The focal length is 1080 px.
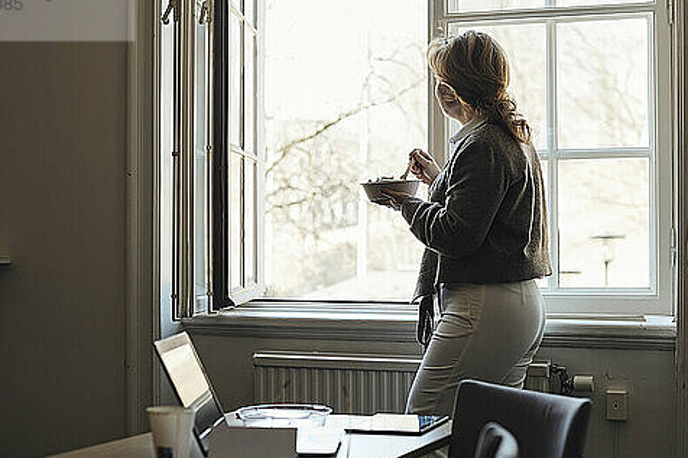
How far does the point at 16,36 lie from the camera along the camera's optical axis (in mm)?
3495

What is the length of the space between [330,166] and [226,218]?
1.22 meters

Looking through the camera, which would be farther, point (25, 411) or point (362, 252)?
point (362, 252)

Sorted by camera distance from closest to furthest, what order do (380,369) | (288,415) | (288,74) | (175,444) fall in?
1. (175,444)
2. (288,415)
3. (380,369)
4. (288,74)

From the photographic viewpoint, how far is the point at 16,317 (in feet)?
11.3

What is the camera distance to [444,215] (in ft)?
8.75

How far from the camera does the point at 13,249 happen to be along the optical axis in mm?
3461

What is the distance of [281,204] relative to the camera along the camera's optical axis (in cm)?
442

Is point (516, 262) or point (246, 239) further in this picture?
point (246, 239)

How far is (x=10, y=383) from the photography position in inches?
136

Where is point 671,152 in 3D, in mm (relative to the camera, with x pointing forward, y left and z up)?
(3244, -987, 231)

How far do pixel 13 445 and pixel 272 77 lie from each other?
1579 millimetres

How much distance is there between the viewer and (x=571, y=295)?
10.8 feet

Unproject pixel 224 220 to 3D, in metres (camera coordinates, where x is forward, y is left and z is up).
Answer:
(3.27, 0.36, 0.03)

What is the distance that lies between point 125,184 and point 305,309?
0.72 m

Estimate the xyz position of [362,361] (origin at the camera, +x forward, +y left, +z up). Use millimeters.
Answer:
(3216, -54, -396)

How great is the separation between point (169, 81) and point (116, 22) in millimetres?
262

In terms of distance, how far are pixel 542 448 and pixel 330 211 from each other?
8.52ft

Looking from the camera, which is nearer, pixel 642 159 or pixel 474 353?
pixel 474 353

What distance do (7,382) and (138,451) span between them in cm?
162

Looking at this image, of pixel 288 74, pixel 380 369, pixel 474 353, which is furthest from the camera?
pixel 288 74

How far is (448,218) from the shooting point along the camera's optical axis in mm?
2649

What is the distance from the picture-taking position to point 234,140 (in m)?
3.42
